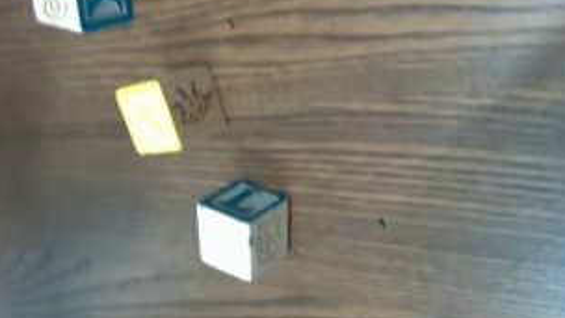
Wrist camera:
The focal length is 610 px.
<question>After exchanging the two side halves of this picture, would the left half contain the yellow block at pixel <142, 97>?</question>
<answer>no</answer>
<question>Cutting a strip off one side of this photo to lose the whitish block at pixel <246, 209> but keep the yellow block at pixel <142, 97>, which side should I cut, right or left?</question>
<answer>right</answer>
